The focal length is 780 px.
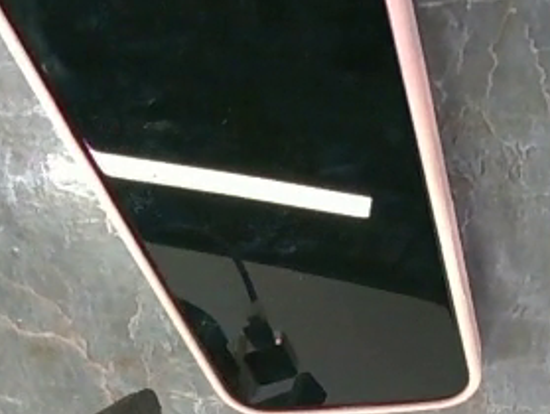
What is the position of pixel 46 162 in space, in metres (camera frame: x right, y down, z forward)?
(-0.053, -0.010, 0.191)

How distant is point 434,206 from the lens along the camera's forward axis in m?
0.16

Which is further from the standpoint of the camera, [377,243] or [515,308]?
[515,308]

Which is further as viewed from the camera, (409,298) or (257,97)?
(409,298)

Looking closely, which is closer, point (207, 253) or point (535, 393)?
point (207, 253)

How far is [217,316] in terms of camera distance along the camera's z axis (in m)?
0.20

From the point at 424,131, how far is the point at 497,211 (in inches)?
1.43

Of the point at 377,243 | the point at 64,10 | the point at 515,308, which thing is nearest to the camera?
the point at 64,10

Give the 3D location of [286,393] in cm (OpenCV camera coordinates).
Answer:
(0.3, 5.2, 21.4)

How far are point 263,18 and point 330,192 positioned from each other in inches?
1.57

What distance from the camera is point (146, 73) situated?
6.17 inches

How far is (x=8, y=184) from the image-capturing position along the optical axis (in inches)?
7.74

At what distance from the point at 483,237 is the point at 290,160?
53 mm

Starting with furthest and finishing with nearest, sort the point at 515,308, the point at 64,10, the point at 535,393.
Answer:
1. the point at 535,393
2. the point at 515,308
3. the point at 64,10

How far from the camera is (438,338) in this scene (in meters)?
0.19

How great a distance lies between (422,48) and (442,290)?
0.06m

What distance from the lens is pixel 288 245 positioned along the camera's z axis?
17.9cm

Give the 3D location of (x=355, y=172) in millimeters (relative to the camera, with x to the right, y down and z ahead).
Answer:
(17, -7, 163)

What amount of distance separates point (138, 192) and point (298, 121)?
41 millimetres

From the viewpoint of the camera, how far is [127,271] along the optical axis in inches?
8.26

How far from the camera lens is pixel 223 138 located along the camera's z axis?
163 millimetres

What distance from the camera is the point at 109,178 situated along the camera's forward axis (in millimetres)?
175

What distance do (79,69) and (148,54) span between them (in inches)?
0.58
